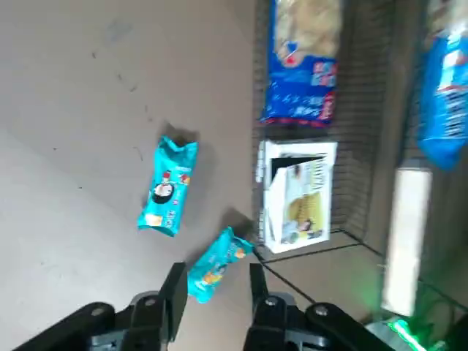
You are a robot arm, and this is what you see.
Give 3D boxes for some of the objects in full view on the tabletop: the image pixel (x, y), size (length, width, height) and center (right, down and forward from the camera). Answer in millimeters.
teal snack bag: [174, 164]; [125, 52, 37]; [-88, 13, 377] mm

